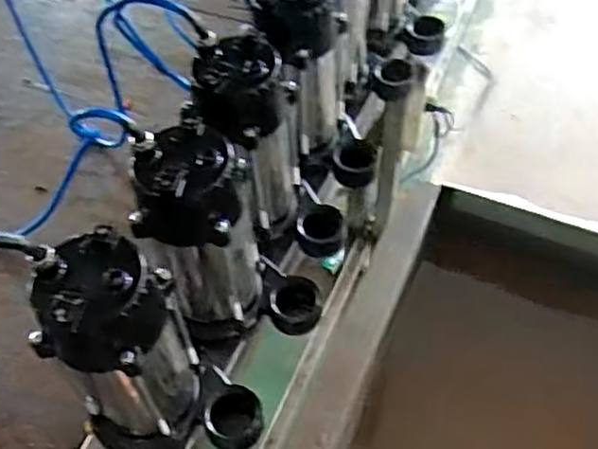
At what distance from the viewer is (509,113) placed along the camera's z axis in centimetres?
205.8

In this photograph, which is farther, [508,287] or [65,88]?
[65,88]

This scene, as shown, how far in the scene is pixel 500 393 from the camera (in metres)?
0.902

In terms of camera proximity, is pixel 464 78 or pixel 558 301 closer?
pixel 558 301

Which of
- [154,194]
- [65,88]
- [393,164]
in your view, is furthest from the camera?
[393,164]

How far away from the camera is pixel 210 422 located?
0.620m

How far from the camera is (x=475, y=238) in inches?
34.40

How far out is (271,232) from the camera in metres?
0.761

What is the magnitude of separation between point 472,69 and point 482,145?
25.6 centimetres

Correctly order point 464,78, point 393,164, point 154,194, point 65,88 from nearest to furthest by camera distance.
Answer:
point 154,194
point 65,88
point 393,164
point 464,78

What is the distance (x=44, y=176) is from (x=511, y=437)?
704 millimetres

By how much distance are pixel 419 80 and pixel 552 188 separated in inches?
40.96

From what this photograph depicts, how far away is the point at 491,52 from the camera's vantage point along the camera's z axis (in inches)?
85.99

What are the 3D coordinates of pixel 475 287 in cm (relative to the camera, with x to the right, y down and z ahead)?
(23.2, 8.3, 89.5)

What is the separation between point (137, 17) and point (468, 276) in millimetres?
631

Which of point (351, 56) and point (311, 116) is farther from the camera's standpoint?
point (351, 56)

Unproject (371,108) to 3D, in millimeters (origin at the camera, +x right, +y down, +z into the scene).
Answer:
(101, -161, 943)

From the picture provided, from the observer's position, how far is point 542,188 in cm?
204.7

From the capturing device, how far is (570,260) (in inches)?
33.85

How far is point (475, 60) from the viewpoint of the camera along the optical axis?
7.139 feet

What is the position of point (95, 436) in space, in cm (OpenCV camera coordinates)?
(-19.8, 20.5, 64.8)

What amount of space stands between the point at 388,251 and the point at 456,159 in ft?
4.157

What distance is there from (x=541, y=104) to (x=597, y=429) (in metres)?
1.341
